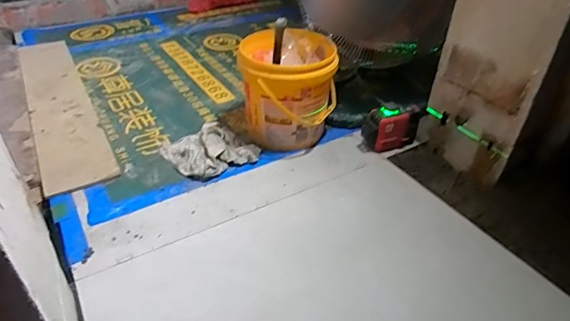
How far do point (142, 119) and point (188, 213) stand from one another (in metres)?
0.427

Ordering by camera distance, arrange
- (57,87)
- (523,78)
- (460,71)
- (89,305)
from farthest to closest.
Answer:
(57,87), (460,71), (523,78), (89,305)

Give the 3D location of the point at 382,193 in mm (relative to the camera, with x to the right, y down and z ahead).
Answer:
(218, 74, 920)

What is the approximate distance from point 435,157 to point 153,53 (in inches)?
42.83

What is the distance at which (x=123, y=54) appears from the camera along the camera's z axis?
152.7cm

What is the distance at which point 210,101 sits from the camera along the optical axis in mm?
1284

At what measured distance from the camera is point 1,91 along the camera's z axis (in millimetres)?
1237

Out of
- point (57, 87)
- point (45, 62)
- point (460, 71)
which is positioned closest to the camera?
point (460, 71)

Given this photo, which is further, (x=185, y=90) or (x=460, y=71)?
(x=185, y=90)

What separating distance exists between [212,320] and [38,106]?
2.817 feet

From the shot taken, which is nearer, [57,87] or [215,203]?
[215,203]

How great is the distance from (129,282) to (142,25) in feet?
4.390

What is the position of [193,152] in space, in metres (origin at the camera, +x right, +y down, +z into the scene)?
(-0.227, -0.020, 1.011)

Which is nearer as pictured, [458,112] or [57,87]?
[458,112]

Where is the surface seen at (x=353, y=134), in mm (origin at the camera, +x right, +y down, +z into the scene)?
(188, -71, 1132)

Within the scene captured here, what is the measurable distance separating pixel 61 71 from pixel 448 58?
1.218 m

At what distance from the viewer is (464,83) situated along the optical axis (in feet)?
3.049

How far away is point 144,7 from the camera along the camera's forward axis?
6.275 feet

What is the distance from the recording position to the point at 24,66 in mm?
1401

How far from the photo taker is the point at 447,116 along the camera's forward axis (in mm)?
1005

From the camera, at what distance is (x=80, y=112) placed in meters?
1.193

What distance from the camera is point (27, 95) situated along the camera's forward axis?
4.108 ft

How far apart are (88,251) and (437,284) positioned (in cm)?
67.2
